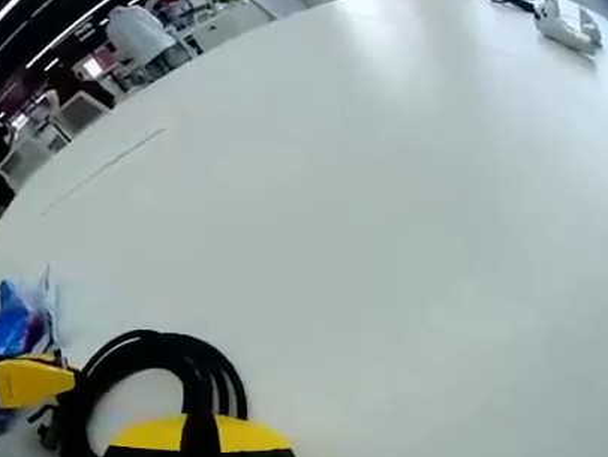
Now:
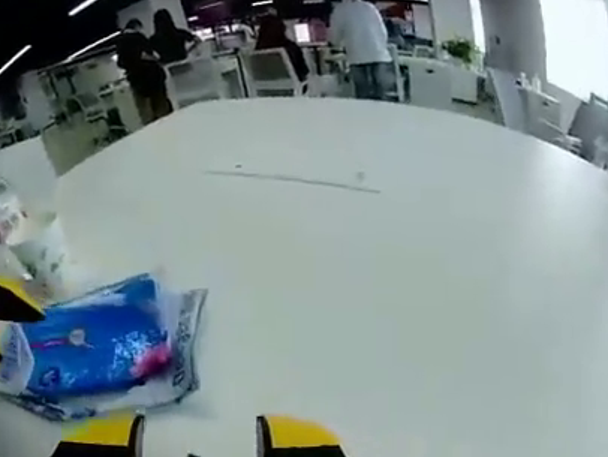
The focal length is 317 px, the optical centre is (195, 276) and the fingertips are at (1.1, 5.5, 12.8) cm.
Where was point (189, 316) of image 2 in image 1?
[48, 301]
